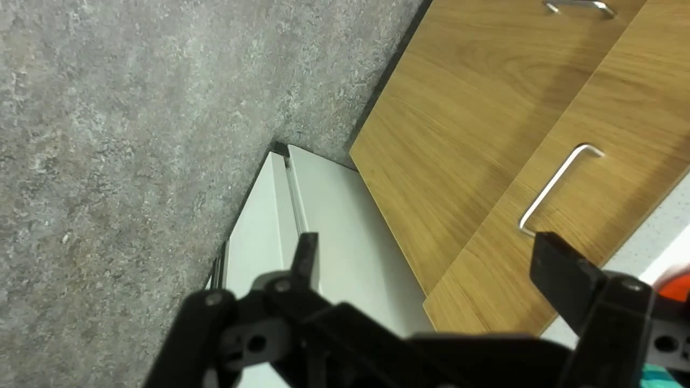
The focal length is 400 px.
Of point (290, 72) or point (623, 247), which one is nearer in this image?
point (623, 247)

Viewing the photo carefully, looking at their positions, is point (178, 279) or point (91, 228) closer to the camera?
point (91, 228)

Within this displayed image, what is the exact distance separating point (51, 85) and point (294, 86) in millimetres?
594

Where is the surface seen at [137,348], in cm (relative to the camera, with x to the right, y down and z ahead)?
(-73.9, 54.7, 140.1)

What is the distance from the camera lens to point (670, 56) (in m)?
0.366

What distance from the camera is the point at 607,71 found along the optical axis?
419mm

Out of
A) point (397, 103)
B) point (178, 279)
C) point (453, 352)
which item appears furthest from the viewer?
point (178, 279)

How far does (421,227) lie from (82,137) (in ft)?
3.072

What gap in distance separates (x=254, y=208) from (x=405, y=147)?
1.302 feet

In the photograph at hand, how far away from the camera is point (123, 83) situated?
1002 mm

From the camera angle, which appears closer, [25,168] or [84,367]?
[25,168]

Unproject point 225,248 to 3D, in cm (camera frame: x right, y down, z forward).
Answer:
(-32.6, 14.7, 106.8)

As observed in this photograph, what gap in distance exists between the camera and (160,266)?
4.161 feet

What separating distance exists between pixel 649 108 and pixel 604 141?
1.81 inches

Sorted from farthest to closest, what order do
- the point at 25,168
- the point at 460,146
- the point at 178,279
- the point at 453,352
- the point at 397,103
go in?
the point at 178,279
the point at 25,168
the point at 397,103
the point at 460,146
the point at 453,352

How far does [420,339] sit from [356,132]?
3.600 ft

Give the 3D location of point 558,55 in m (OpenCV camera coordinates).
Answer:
(0.273, -0.179, 0.508)

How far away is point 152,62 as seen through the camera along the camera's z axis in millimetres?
991

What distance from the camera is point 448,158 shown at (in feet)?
2.104

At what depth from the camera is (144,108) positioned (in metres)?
1.039

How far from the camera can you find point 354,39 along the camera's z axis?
1049 millimetres

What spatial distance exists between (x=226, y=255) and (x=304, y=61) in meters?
0.557

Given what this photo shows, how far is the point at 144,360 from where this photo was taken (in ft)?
4.695
